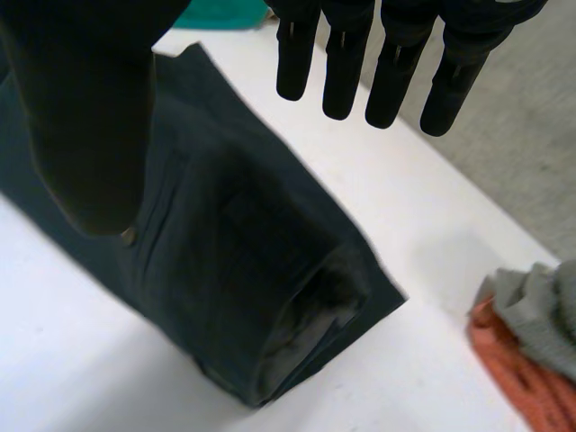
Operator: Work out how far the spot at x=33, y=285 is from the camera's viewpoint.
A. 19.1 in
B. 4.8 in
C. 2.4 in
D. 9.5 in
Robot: D
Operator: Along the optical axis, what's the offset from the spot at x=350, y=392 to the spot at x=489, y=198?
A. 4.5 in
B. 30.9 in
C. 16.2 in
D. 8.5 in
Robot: C
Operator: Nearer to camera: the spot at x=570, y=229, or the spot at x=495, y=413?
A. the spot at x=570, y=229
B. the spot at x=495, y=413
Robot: B
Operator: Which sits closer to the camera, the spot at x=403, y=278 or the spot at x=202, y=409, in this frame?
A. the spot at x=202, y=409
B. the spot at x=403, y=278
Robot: A
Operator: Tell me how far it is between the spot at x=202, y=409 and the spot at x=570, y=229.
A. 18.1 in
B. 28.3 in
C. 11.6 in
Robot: B
